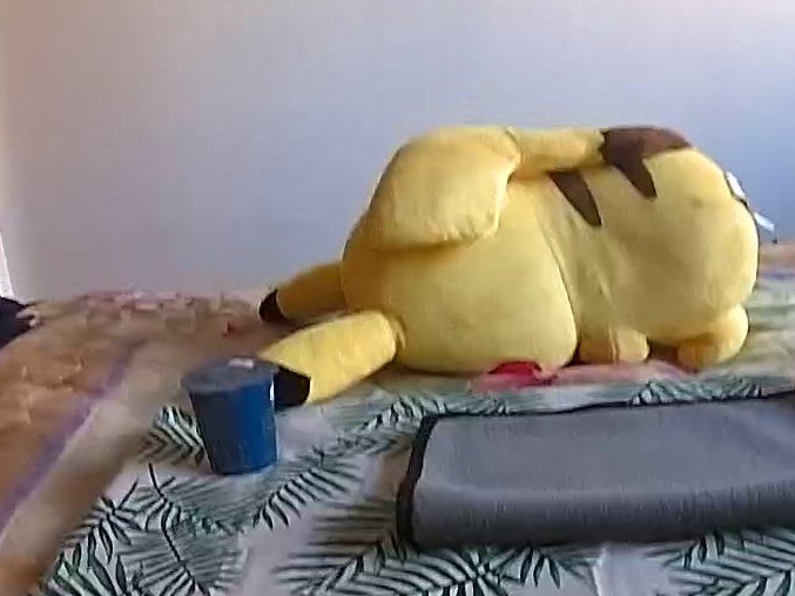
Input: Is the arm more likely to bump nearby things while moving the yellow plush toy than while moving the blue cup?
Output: yes
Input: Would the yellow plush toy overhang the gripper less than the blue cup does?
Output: no
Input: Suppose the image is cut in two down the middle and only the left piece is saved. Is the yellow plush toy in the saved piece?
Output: no
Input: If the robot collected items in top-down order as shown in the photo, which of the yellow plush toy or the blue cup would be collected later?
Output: the blue cup
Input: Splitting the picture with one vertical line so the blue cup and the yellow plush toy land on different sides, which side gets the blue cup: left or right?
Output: left
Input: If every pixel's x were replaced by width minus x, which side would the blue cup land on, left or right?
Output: right
